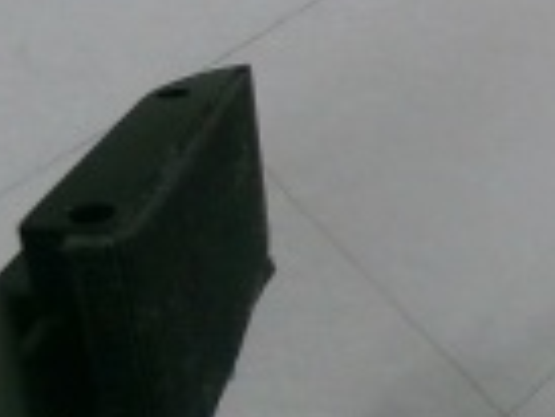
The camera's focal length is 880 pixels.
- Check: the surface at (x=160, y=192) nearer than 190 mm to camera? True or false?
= true
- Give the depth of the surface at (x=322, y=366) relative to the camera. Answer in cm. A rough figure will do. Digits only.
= 14
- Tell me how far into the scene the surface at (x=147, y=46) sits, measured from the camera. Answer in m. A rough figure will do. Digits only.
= 0.19
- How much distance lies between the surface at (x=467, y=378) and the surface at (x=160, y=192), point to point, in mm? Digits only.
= 72
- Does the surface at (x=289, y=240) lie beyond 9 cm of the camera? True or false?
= true
